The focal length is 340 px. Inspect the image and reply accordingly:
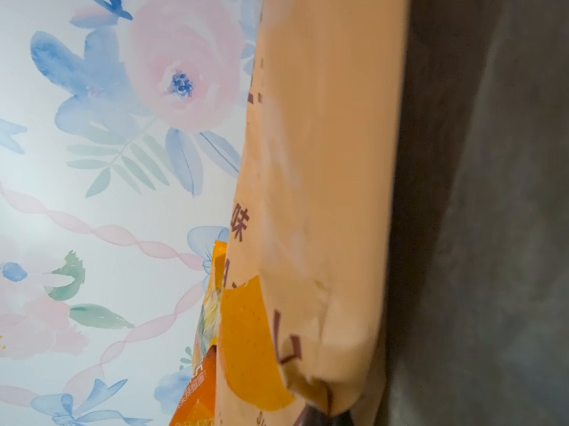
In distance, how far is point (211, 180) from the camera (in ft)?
1.554

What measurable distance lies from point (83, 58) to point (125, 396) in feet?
1.804

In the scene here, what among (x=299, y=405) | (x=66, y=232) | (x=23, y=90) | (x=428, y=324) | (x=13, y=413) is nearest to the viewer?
(x=428, y=324)

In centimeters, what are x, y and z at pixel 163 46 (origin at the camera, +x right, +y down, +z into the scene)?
(-12.6, -16.6, 39.1)

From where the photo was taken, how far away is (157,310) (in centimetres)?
57.0

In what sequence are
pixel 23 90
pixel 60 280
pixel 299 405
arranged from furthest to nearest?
pixel 60 280, pixel 23 90, pixel 299 405

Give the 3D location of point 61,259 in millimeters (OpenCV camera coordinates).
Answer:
(-298, 62, 500)

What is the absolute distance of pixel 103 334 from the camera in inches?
22.72

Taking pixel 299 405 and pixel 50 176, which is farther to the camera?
pixel 50 176

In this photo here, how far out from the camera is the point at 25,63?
38.3 cm

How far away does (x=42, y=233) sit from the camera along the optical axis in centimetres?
47.8

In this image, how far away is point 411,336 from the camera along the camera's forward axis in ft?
0.282

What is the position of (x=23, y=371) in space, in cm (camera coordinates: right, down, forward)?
(-41.0, 24.0, 58.7)

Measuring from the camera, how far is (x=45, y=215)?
46.6 centimetres

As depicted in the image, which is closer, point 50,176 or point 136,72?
point 136,72

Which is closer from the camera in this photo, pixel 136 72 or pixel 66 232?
pixel 136 72

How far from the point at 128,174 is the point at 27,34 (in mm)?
155

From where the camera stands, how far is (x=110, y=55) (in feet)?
1.279

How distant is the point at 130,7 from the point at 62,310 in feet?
1.345

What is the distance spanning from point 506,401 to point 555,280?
0.081 feet

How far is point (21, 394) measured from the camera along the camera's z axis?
61.1cm

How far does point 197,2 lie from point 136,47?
79 mm

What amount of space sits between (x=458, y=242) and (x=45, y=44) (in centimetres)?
44.4
